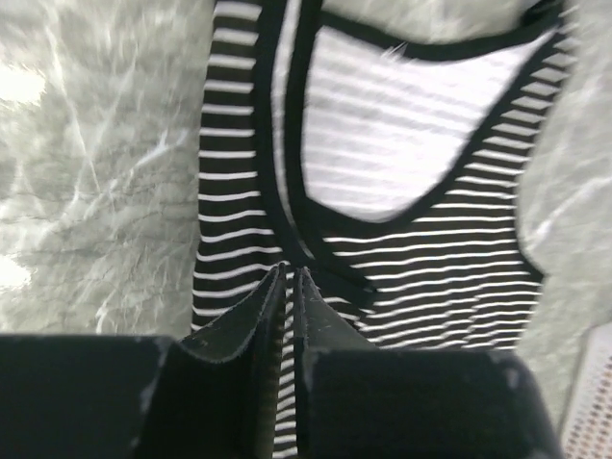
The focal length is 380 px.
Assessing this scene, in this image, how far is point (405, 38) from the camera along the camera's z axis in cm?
20.9

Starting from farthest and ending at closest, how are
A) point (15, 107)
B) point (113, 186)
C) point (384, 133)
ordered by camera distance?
point (384, 133), point (113, 186), point (15, 107)

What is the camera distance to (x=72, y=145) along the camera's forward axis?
0.150 metres

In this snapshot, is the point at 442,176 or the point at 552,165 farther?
the point at 552,165

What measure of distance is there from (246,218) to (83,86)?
0.292ft

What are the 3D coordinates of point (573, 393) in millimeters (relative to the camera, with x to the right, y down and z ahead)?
(317, 194, 443)

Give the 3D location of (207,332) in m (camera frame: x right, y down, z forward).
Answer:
(-0.022, 0.023, 0.083)

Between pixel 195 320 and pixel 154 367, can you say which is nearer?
pixel 154 367

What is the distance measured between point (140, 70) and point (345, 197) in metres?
0.122

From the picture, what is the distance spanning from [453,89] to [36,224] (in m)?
0.235

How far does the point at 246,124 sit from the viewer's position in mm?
178

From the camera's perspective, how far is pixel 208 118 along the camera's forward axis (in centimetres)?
17.1

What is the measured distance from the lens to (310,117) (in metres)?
0.195

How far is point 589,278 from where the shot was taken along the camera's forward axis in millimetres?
396

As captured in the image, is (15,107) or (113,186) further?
(113,186)

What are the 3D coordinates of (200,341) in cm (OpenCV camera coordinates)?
(-2.1, 2.3, 7.6)

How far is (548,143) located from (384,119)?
0.551ft

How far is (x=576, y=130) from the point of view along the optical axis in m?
0.311

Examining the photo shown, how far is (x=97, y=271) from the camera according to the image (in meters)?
0.167

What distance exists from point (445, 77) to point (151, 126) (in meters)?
0.173

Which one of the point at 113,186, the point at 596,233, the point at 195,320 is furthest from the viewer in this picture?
the point at 596,233

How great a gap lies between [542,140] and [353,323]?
20.7cm

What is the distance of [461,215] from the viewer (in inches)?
10.61
